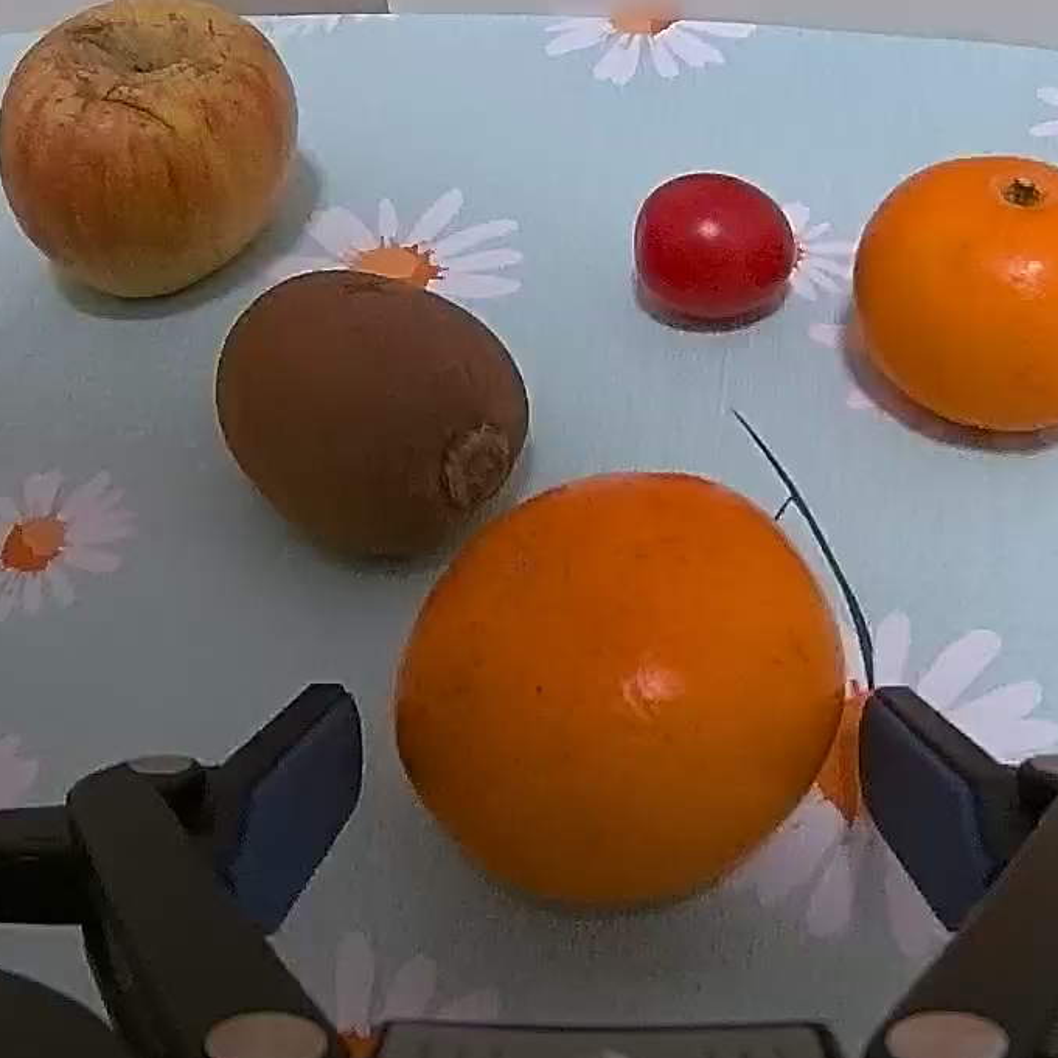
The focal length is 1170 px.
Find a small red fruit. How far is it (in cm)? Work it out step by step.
Pixel: (712, 246)
Opposite edges: (633, 250), (799, 250)
Apparent size = 799 - 633 = 166 px
True size: about 3.4 cm
Distance = focal length * true size / apparent size = 1170 * 3.4 / 166 = 24.0 cm
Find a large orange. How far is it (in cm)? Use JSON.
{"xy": [619, 692], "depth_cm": 11.6}
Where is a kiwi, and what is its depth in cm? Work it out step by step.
Pixel: (367, 435)
Opposite edges: (278, 515), (453, 303)
Apparent size = sqrt((453 - 278)^2 + (515 - 303)^2) = 275 px
True size: about 4.8 cm
Distance = focal length * true size / apparent size = 1170 * 4.8 / 275 = 20.4 cm
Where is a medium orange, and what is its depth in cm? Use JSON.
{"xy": [998, 292], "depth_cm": 19.6}
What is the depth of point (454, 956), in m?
0.155
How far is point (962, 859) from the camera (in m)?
0.097
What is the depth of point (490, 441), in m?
0.193
